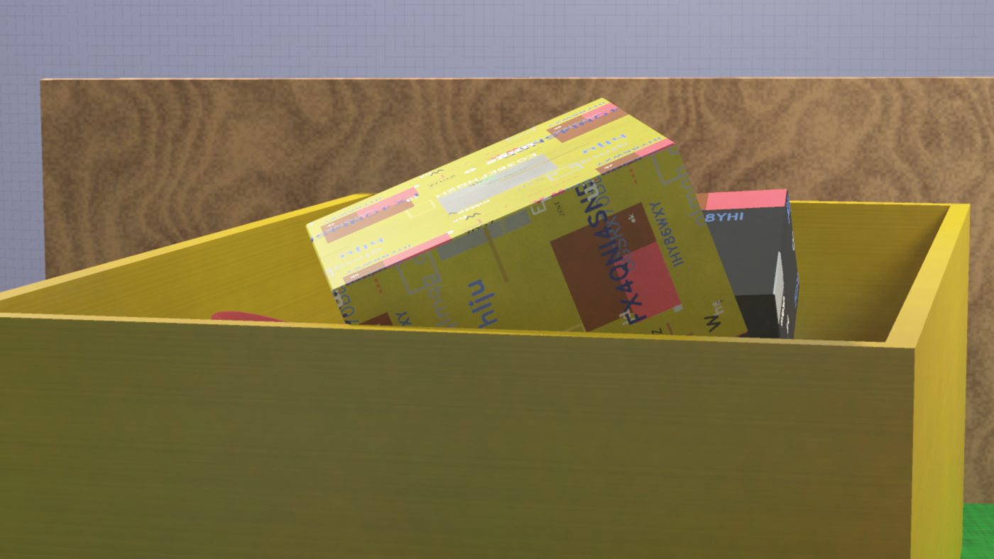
lens-to-box located at (x=537, y=239) distance: 0.893 m
more remote of the surface at (x=335, y=285) and the surface at (x=303, y=241): the surface at (x=303, y=241)
depth to the surface at (x=405, y=191): 1.005 m
the surface at (x=335, y=285) → the box located at (x=537, y=239) length: 0.084 m
true distance the surface at (x=303, y=241) to the surface at (x=854, y=552): 0.582 m
the surface at (x=854, y=552) camera range: 0.825 m
